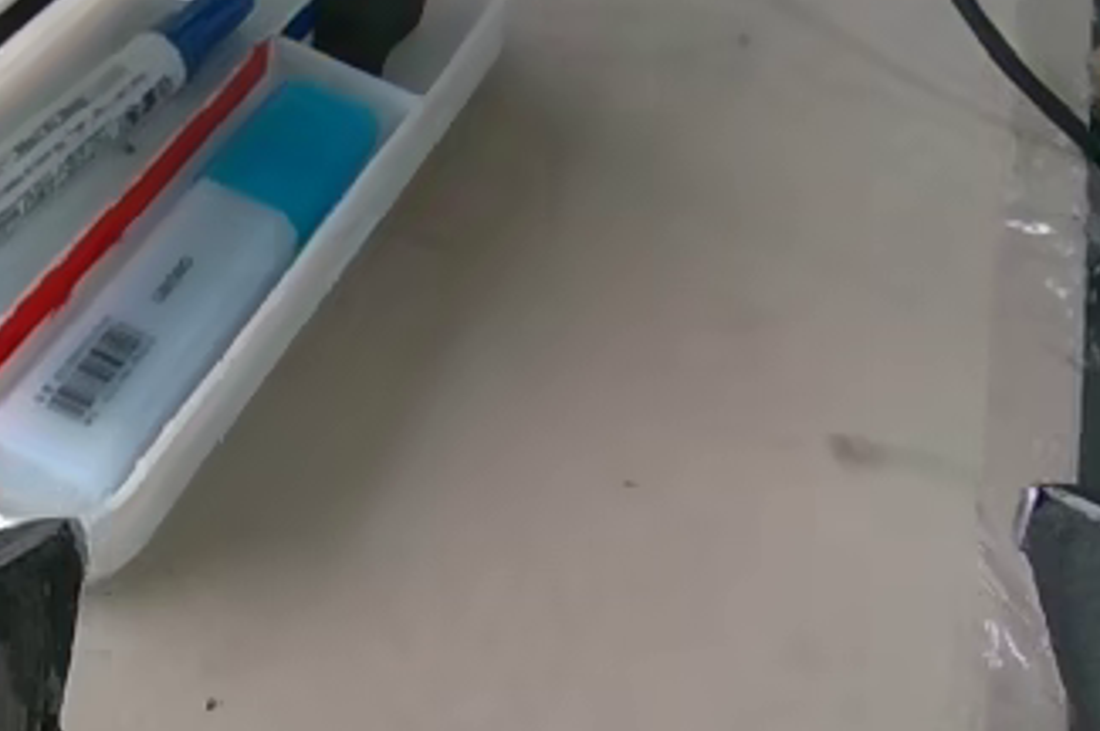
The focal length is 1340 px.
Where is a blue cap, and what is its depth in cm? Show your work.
Location: (306, 147)
Endpoints: (248, 117), (349, 185)
Size in pixels = √((349 - 248)² + (185 - 117)²) = 122 px
Actual size ≈ 2.6 cm
Distance from the camera = focal length · actual size / size in pixels = 1340 · 2.6 / 122 = 28.6 cm
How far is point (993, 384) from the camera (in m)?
0.29
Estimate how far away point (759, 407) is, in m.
0.27
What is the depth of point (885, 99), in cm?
34.6
